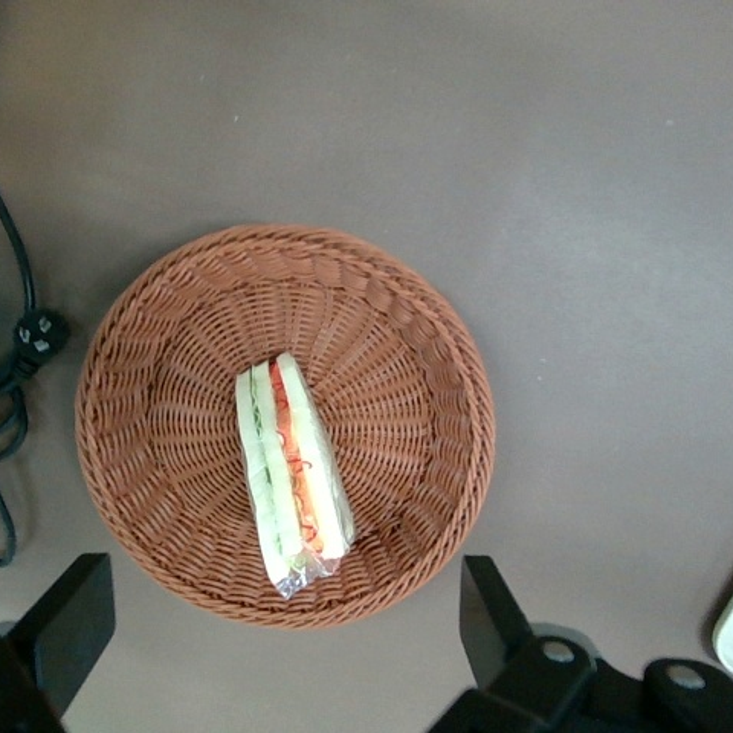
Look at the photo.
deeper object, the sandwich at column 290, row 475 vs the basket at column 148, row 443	The basket.
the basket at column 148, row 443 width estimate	29 cm.
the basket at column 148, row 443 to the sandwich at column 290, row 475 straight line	14 cm.
